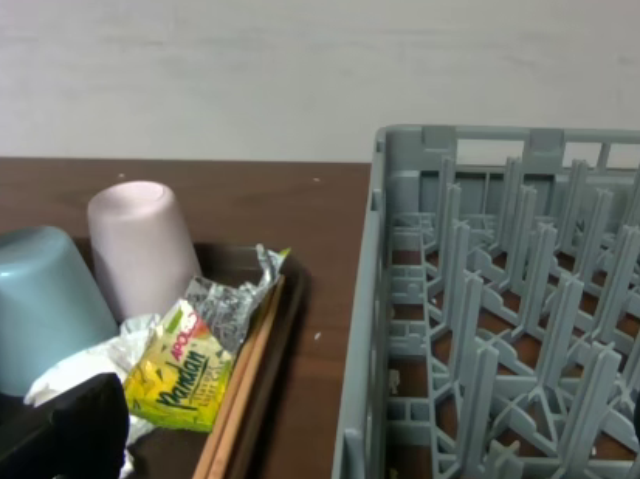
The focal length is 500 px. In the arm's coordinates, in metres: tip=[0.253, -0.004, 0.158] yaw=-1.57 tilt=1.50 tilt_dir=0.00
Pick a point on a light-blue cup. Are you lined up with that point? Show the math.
Light-blue cup: at (39, 312)
Spot straight below the gripper: below the picture
Gap right in the picture ≈ -0.195 m
Gap up in the picture ≈ 0.156 m
Picture right, in the arm's axes = (cos(yaw), sin(yaw)) = (cos(-1.57), sin(-1.57)) = (0.001, -1.000)
Picture up, in the arm's axes = (-sin(yaw), cos(yaw)) = (1.000, 0.001)
Move = gap right × picture right + gap up × picture up = -0.195 × (0.001, -1.000) + 0.156 × (1.000, 0.001) = (0.156, 0.195) m
Goal = tip + move = (0.253, -0.004) + (0.156, 0.195) = (0.409, 0.191) m
Length of the move = √(0.156² + 0.195²) = 0.250 m
Lined up (within 0.02 m)? 0.250 ≥ 0.02, so no
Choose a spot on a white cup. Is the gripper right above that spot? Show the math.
White cup: at (146, 265)
Spot straight below the gripper: below the picture
Gap right in the picture ≈ -0.160 m
Gap up in the picture ≈ 0.215 m
Picture right, in the arm's axes = (cos(yaw), sin(yaw)) = (cos(-1.57), sin(-1.57)) = (0.001, -1.000)
Picture up, in the arm's axes = (-sin(yaw), cos(yaw)) = (1.000, 0.001)
Move = gap right × picture right + gap up × picture up = -0.160 × (0.001, -1.000) + 0.215 × (1.000, 0.001) = (0.215, 0.160) m
Goal = tip + move = (0.253, -0.004) + (0.215, 0.160) = (0.468, 0.156) m
Length of the move = √(0.215² + 0.160²) = 0.268 m
Lined up (within 0.02 m)? 0.268 ≥ 0.02, so no
